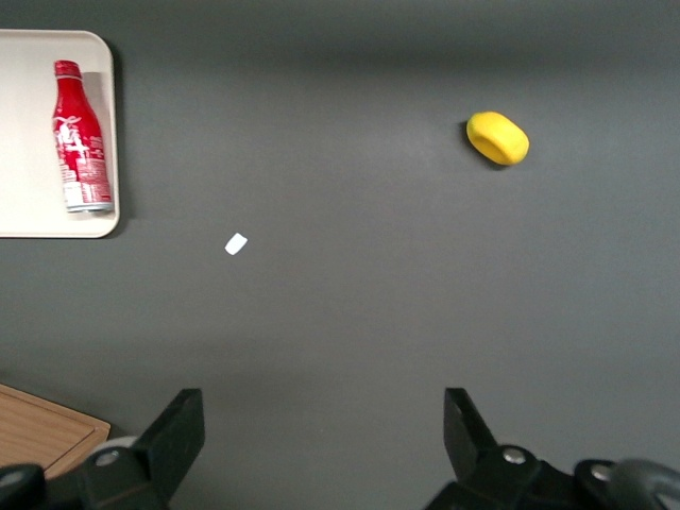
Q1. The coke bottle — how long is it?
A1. 182 mm

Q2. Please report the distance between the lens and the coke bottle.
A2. 493 mm

